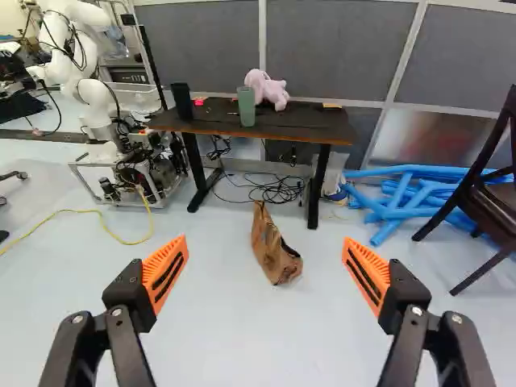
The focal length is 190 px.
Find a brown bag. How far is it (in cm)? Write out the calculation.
Pixel: (280, 261)
Opposite edges: (253, 221), (292, 278)
Size in the image = √((292 - 253)² + (278 - 221)²) = 69 px
Physical size ≈ 36.2 cm
Depth = focal length · physical size / size in the image = 190 · 36.2 / 69 = 99.7 cm
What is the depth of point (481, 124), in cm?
130.0
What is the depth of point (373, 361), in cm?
78.1
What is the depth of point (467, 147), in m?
1.399
